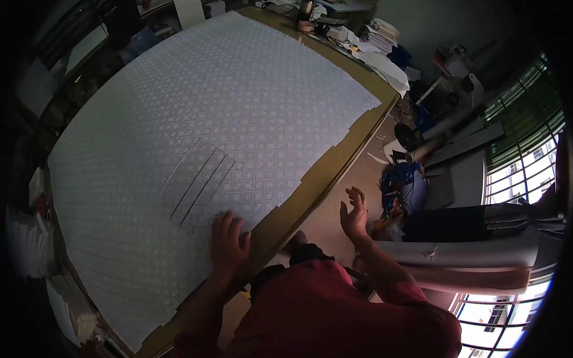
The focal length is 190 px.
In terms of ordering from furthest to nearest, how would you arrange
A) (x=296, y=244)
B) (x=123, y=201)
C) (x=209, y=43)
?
(x=296, y=244) > (x=209, y=43) > (x=123, y=201)

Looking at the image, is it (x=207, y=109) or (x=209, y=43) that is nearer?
(x=207, y=109)

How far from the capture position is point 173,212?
0.467 m

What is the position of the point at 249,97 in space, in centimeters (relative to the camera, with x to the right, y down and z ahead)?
(-13.5, -29.4, 62.6)

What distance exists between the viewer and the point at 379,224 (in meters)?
1.539

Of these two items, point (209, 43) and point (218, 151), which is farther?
point (209, 43)

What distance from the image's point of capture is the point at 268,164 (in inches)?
22.08

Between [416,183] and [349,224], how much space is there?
1.430m

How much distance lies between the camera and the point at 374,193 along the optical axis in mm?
1634

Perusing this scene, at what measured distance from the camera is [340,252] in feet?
4.468

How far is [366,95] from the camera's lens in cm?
74.1

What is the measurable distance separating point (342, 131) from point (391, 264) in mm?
473

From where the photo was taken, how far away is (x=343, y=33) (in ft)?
2.932

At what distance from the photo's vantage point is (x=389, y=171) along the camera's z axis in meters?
1.698

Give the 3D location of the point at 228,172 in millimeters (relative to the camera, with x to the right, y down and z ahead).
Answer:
(-171, -20, 535)

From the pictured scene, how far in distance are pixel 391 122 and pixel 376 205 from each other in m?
1.169

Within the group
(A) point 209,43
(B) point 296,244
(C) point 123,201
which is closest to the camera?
(C) point 123,201

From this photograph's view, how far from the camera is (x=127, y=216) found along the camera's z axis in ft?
1.413

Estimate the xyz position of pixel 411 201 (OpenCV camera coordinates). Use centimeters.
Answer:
(110.5, 20.9, 138.2)

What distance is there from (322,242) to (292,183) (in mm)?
955

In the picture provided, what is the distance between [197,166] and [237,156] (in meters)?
0.128

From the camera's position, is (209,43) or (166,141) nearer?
(166,141)

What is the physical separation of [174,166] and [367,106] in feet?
2.545
